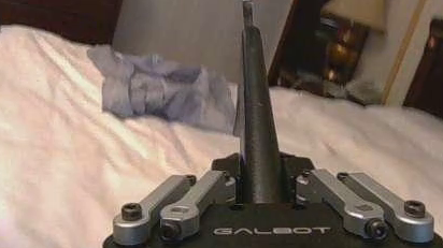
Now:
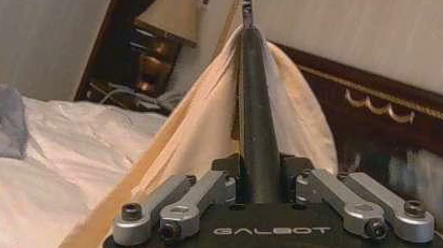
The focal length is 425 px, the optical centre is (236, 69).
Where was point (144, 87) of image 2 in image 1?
[331, 75]
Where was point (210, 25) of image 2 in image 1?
[398, 11]
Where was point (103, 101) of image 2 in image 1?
[294, 88]
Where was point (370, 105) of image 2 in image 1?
out of view
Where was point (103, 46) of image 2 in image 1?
[290, 37]
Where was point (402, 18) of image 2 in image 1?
out of view
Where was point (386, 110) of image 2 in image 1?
out of view
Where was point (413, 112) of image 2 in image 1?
out of view
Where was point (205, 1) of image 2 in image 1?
out of view
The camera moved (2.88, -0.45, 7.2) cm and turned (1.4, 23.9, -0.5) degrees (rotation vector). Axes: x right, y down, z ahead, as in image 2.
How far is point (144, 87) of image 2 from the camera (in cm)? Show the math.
Same point in image 1: (331, 75)
Lens distortion: small
Without the rotation = (331, 75) rotated by (-1.4, -23.9, 0.5) degrees = (151, 86)
Shift in x = 151 - 144 = 7 px, too small to triangulate
Depth by eye: about 279.8 cm
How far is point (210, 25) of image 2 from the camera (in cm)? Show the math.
Same point in image 1: (398, 11)
Lens distortion: small
Without the rotation = (398, 11) rotated by (-1.4, -23.9, 0.5) degrees = (214, 26)
Shift in x = 214 - 210 = 4 px, too small to triangulate
Depth by eye: about 290.5 cm
